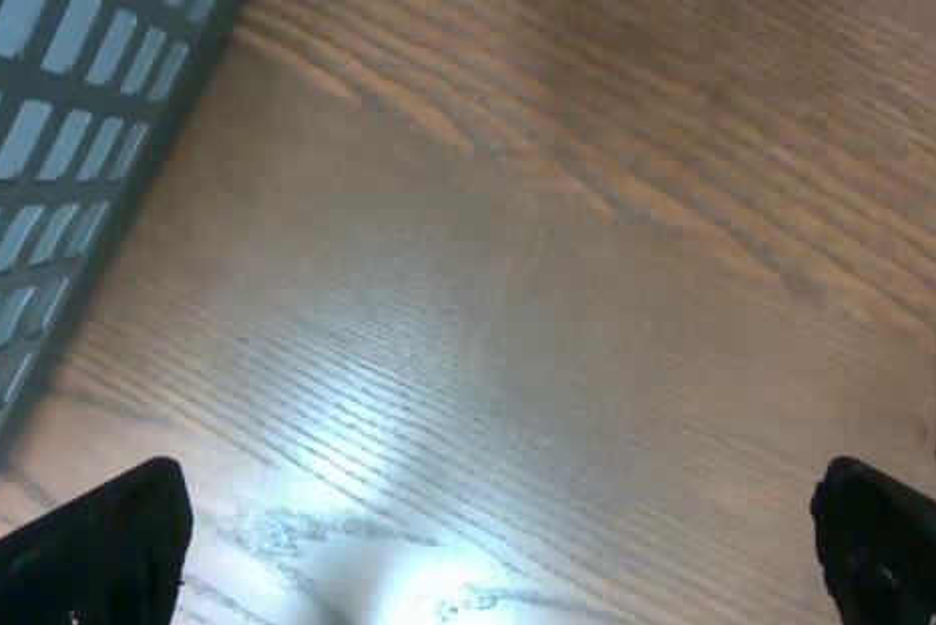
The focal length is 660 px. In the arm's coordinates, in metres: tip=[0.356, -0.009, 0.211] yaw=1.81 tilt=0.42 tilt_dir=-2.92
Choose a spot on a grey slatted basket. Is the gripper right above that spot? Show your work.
Grey slatted basket: pixel (41, 13)
Where the gripper would land: (488, 321)
Gap right in the image ≈ -0.123 m
Gap up in the image ≈ 0.099 m
Image right, in the arm's axes = (cos(yaw), sin(yaw)) = (cos(1.81), sin(1.81)) = (-0.237, 0.972)
Image up, in the arm's axes = (-sin(yaw), cos(yaw)) = (-0.972, -0.237)
Move = gap right × image right + gap up × image up = -0.123 × (-0.237, 0.972) + 0.099 × (-0.972, -0.237) = (-0.067, -0.143) m
Target = tip + move = (0.356, -0.009) + (-0.067, -0.143) = (0.289, -0.152) m
Distance to move = √((-0.067)² + (-0.143)²) = 0.158 m
Lined up (within 0.02 m)? 0.158 ≥ 0.02, so no
